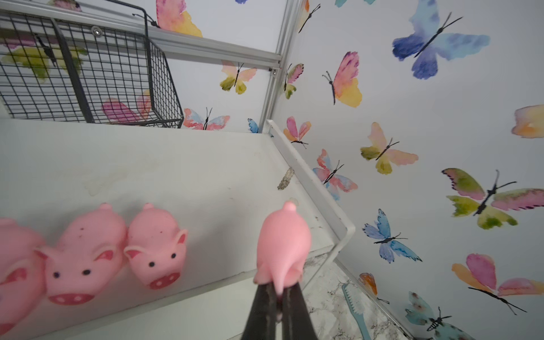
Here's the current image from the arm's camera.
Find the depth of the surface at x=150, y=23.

34.4 cm

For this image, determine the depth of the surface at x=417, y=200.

44.6 cm

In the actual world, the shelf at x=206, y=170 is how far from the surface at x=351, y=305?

51.9 cm

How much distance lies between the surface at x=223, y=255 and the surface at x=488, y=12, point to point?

50.0 cm

